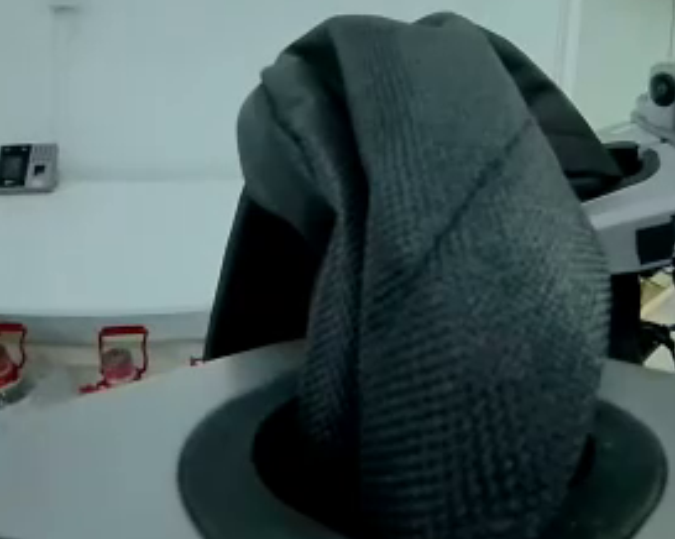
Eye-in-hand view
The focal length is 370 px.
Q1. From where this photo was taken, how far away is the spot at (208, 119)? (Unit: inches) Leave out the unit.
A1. 41

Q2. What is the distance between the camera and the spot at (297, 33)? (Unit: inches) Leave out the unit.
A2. 39

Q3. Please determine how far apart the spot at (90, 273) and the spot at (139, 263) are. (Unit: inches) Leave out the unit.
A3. 3

